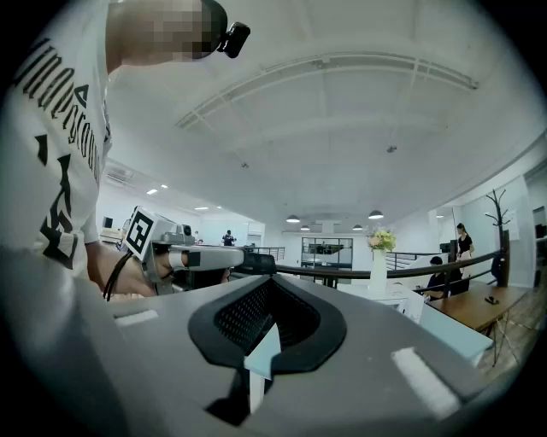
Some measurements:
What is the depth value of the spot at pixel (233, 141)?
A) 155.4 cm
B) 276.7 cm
B
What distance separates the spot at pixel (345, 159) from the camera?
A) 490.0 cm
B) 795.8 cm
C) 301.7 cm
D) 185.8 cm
C
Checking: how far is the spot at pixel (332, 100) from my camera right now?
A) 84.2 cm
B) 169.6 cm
B
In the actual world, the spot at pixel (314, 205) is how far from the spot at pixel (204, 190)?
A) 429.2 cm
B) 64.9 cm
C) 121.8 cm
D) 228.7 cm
A
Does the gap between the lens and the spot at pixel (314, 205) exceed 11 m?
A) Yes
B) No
B
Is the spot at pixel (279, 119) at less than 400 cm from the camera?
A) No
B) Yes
B
